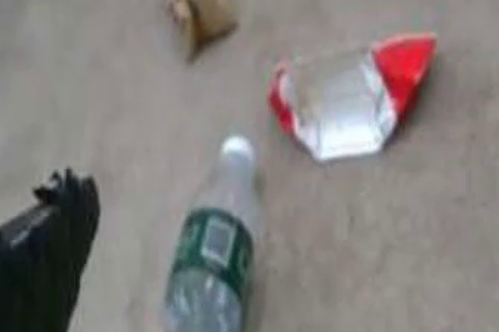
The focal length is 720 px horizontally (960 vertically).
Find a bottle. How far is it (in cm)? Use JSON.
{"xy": [208, 291], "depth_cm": 53.7}
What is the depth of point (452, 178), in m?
0.597
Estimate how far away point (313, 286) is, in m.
0.580
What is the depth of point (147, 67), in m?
0.856
